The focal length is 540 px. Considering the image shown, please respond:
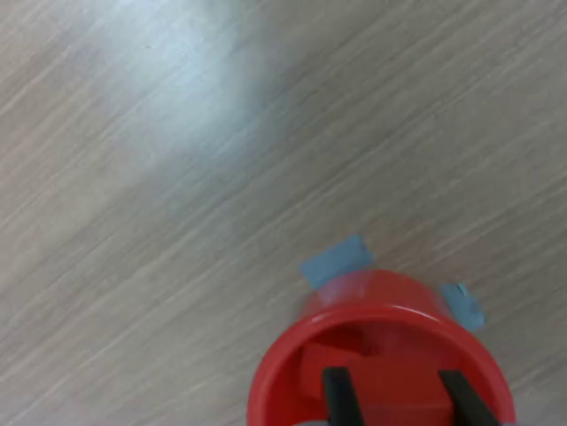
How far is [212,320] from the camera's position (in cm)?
27.8

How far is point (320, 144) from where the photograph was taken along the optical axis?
254mm

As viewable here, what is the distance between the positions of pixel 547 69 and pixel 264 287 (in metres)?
0.161

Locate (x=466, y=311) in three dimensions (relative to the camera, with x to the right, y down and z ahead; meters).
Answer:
(0.087, 0.046, 0.259)

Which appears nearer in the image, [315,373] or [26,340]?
[315,373]

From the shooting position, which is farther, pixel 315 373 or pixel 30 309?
pixel 30 309

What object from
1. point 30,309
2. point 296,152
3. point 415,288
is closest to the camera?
point 415,288

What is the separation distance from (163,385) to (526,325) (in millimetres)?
185

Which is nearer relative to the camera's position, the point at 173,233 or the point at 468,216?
the point at 468,216

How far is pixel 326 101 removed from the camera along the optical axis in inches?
9.84

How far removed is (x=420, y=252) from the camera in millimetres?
257

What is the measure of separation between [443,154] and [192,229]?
125 mm

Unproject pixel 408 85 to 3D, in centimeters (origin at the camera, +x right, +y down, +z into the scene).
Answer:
(5.6, -5.8, 24.4)

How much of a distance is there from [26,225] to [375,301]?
19.1cm

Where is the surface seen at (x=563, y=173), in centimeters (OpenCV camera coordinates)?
(12.4, -1.8, 24.1)

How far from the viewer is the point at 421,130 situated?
24.6 centimetres

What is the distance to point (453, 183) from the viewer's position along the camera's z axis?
24.9 centimetres

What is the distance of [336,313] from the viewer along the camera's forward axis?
191 millimetres

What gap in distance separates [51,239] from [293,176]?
0.131 metres

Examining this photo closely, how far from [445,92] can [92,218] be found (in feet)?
0.596

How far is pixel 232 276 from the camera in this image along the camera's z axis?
0.894 ft

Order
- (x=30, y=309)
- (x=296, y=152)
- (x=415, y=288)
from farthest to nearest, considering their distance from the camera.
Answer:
1. (x=30, y=309)
2. (x=296, y=152)
3. (x=415, y=288)

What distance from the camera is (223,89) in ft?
0.839
